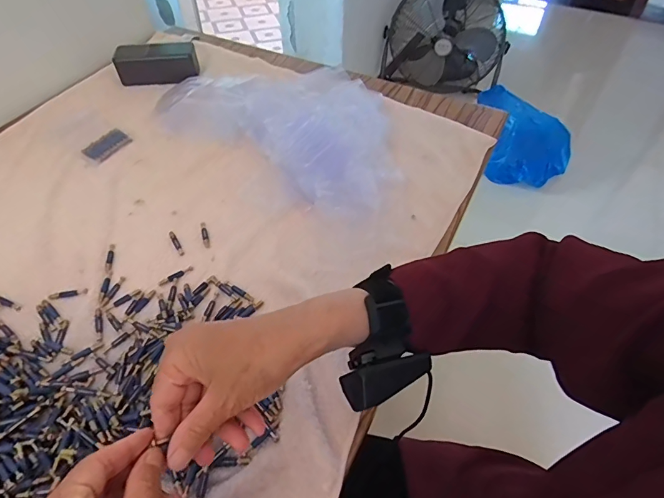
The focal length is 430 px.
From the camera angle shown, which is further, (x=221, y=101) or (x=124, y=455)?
(x=221, y=101)

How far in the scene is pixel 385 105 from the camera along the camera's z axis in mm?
645

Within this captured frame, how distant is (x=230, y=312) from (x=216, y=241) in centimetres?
10.5

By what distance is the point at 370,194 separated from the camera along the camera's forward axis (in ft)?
1.757

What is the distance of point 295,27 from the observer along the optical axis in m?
1.591

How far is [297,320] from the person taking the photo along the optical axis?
279 millimetres

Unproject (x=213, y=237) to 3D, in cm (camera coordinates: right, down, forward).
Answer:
(-14.4, -1.4, 51.6)

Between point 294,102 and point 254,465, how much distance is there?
47.2 centimetres

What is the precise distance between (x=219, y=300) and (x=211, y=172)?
0.214 meters

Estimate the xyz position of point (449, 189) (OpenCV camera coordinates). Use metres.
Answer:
(0.158, -0.080, 0.572)

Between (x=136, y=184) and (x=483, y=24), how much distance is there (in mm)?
1693

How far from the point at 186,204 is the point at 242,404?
0.342m

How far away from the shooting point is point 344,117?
575 millimetres

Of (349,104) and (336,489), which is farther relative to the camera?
(349,104)

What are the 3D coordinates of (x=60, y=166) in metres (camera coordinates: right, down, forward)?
(-0.382, -0.116, 0.599)

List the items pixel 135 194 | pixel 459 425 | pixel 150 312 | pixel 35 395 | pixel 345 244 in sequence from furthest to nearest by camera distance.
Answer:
pixel 459 425
pixel 135 194
pixel 345 244
pixel 150 312
pixel 35 395

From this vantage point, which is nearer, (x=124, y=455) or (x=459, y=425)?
(x=124, y=455)

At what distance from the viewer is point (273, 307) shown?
451 millimetres

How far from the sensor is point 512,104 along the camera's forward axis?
162.6cm

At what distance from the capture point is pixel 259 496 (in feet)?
1.114

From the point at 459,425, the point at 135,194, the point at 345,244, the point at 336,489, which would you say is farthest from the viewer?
the point at 459,425

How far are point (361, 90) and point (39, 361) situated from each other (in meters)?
0.523

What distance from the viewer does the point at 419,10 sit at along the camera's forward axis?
1.718m
